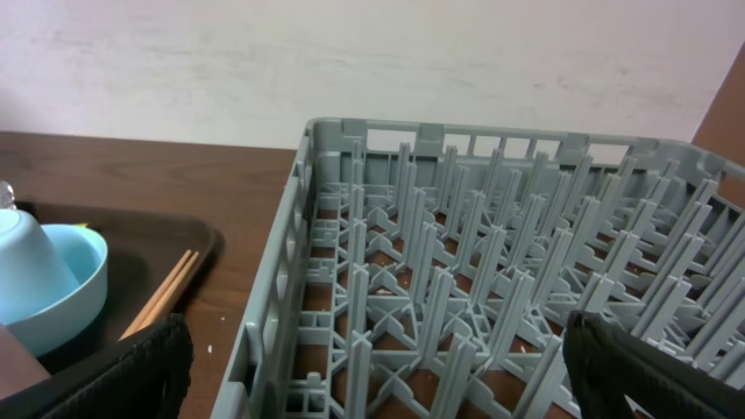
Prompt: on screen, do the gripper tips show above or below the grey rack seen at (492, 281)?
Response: The gripper tips appear below the grey rack seen at (492, 281) in the photo.

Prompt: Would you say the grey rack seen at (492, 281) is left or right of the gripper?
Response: Confirmed: right.

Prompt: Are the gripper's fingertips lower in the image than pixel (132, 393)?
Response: No.

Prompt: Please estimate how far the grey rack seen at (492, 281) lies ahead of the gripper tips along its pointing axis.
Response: Something like 187 mm.

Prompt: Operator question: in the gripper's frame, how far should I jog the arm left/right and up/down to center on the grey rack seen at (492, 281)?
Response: Go 101 mm right and 113 mm down.

